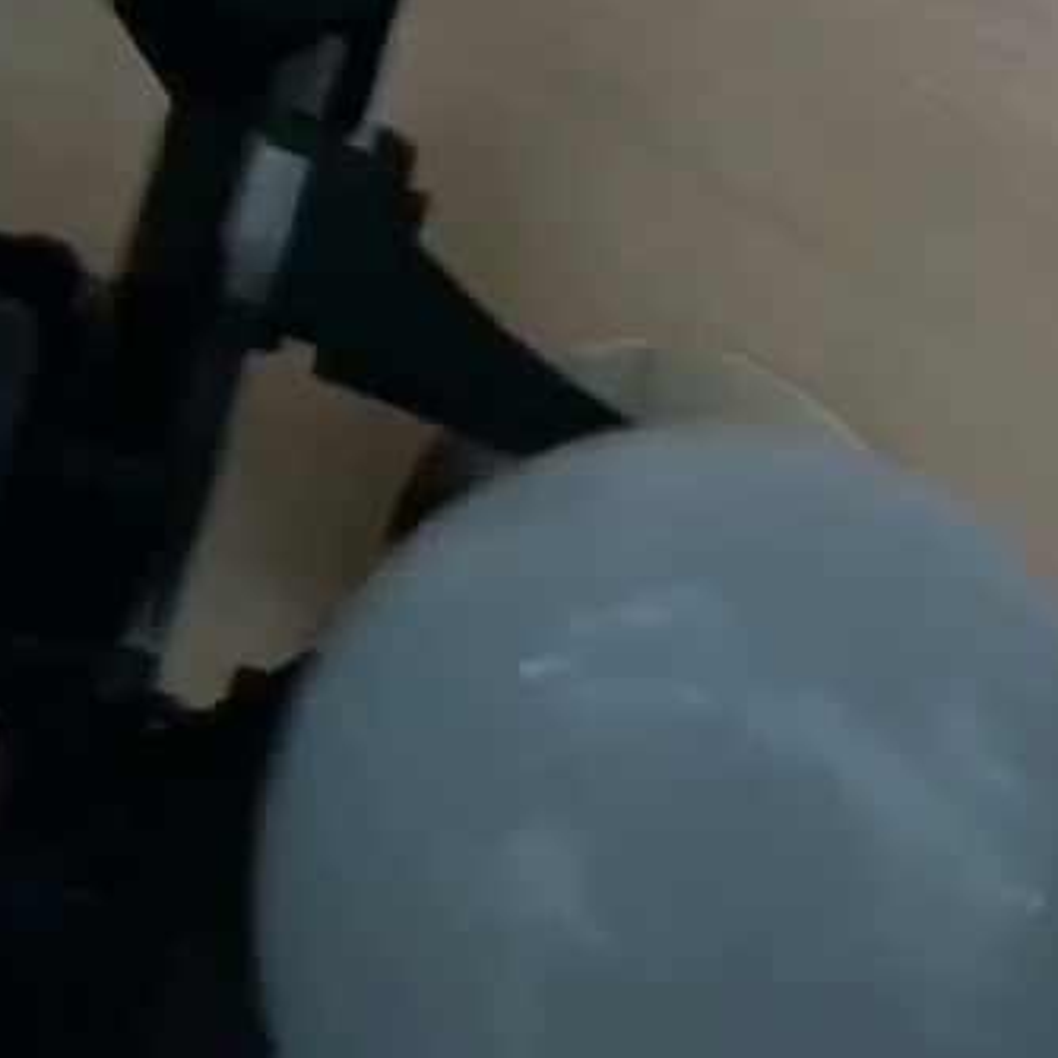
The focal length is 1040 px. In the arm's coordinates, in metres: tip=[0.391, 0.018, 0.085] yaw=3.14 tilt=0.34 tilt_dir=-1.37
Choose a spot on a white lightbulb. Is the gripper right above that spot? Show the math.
White lightbulb: at (720, 790)
Spot straight below the gripper: (677, 667)
Offset right in the image ≈ 0.002 m
Offset up in the image ≈ 0.001 m
Image right, in the arm's axes = (cos(yaw), sin(yaw)) = (cos(3.14), sin(3.14)) = (-1.000, 0.002)
Image up, in the arm's axes = (-sin(yaw), cos(yaw)) = (-0.002, -1.000)
Move = offset right · image right + offset up · image up = 0.002 · (-1.000, 0.002) + 0.001 · (-0.002, -1.000) = (-0.002, -0.001) m
Goal = tip + move = (0.391, 0.018) + (-0.002, -0.001) = (0.389, 0.017) m
Distance to move = √((-0.002)² + (-0.001)²) = 0.002 m
Lined up (within 0.02 m)? 0.002 < 0.02, so yes
